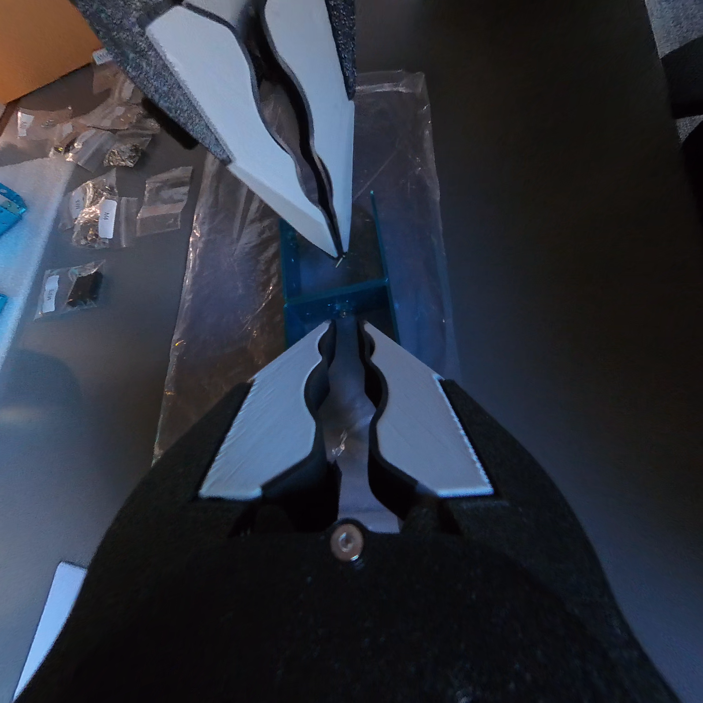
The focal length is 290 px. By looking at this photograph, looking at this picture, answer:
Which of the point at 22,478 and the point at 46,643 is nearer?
the point at 46,643

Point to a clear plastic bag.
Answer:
(228, 285)

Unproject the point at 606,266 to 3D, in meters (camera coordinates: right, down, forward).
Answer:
(0.130, -0.044, 0.151)

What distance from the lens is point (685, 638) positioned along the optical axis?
109 millimetres

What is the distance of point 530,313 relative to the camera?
0.153 m

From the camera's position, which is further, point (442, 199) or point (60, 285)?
point (60, 285)

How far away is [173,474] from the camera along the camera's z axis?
67 millimetres

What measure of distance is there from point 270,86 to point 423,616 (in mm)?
332

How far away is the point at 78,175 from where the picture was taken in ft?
0.871

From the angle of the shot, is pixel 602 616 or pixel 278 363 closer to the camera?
pixel 602 616

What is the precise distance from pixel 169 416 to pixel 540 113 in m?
0.295

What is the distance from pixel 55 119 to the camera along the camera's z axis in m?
0.299

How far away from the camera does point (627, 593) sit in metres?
0.115

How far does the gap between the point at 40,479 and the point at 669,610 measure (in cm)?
32.3

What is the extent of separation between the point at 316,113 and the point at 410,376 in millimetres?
114

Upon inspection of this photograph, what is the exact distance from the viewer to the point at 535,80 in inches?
7.53

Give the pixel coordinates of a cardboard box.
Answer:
[38, 45]

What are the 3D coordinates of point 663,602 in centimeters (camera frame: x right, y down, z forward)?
(11.9, 9.6, 11.2)

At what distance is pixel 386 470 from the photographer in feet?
0.231
